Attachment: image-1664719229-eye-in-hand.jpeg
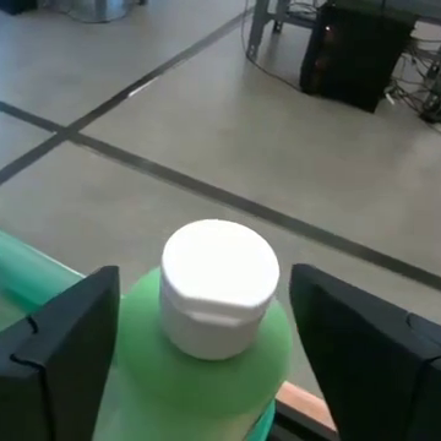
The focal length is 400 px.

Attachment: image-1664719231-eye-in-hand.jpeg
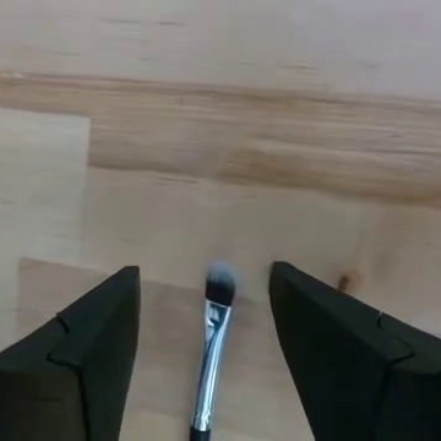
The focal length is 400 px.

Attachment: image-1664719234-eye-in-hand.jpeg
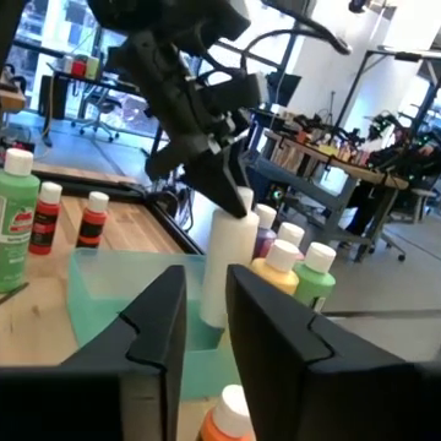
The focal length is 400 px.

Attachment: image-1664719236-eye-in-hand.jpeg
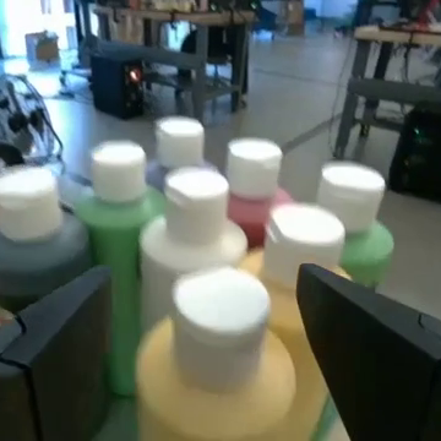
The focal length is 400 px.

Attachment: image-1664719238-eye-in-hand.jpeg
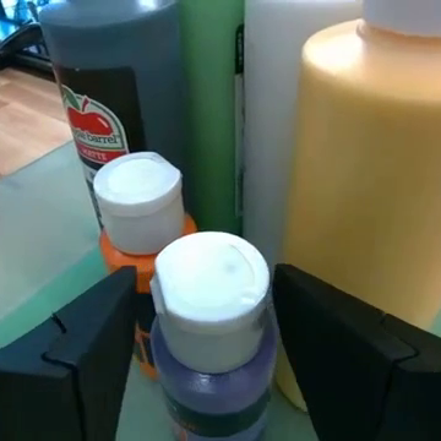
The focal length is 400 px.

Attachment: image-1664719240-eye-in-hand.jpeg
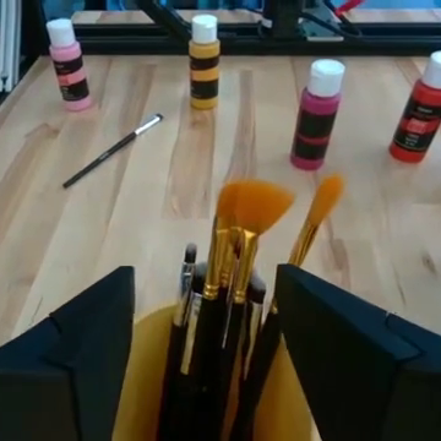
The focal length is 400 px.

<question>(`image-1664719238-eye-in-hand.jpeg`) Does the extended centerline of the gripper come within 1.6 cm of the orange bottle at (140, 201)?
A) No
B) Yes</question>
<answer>A</answer>
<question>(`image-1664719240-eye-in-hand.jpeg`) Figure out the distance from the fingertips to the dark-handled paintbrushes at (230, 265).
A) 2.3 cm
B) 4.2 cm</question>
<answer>B</answer>
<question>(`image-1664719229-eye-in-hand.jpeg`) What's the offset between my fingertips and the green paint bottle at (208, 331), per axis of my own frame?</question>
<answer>0.3 cm to the left, then 0.0 cm down, then 2.1 cm back</answer>
